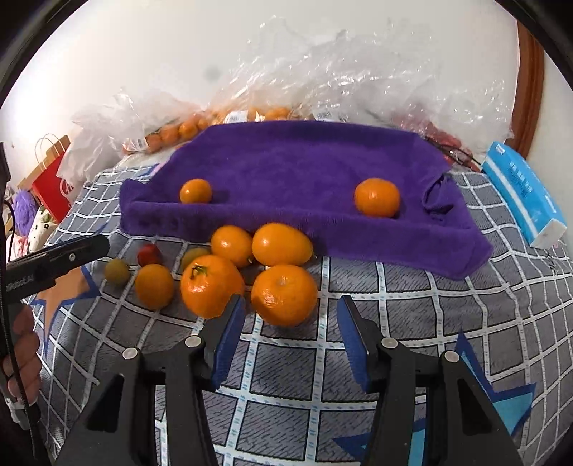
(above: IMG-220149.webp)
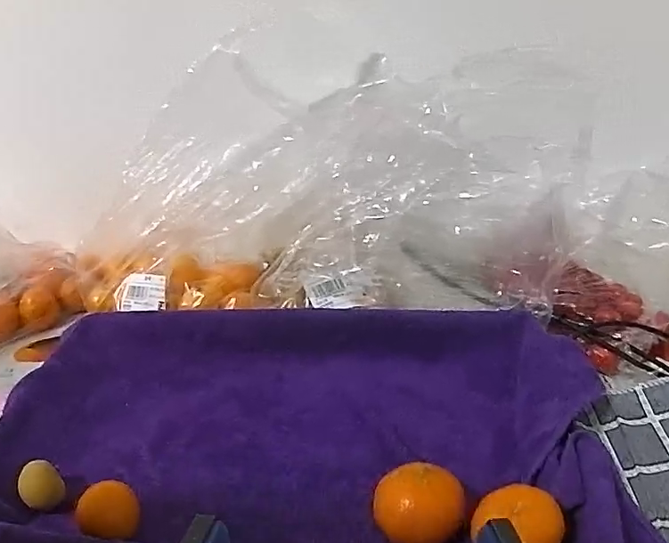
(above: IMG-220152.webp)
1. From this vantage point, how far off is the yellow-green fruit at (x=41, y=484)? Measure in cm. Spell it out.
twenty-five centimetres
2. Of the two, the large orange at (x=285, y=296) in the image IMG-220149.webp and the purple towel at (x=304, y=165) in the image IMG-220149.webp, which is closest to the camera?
the large orange
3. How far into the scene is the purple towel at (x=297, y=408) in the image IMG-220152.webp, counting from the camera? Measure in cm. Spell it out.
thirty-three centimetres
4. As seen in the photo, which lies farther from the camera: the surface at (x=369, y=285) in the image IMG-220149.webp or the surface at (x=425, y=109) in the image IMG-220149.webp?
the surface at (x=425, y=109) in the image IMG-220149.webp
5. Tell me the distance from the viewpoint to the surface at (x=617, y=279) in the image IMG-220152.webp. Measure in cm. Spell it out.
forty-one centimetres
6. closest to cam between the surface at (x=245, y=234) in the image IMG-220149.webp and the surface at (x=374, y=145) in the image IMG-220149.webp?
the surface at (x=245, y=234) in the image IMG-220149.webp
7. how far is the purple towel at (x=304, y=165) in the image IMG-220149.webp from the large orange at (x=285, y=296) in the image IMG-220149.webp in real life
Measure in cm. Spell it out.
nineteen centimetres
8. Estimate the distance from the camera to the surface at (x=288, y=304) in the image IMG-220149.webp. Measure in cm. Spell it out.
twelve centimetres
